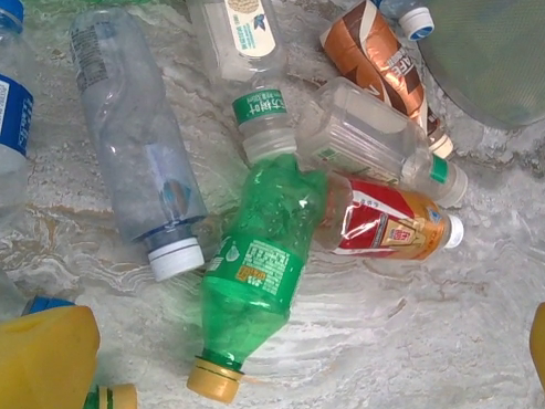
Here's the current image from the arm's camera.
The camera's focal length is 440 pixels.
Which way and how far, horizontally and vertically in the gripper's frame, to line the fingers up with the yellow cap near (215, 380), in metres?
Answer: The in-plane displacement from the gripper axis to the yellow cap near (215, 380) amounts to 0.055 metres to the left and 0.147 metres down.
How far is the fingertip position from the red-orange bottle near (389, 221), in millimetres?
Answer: The red-orange bottle near (389, 221) is 233 millimetres away.
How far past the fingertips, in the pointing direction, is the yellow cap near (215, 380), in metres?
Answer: The yellow cap near (215, 380) is 0.102 metres ahead.
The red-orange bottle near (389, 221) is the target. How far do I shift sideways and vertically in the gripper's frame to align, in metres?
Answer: It's 0.058 metres to the right and 0.102 metres down.
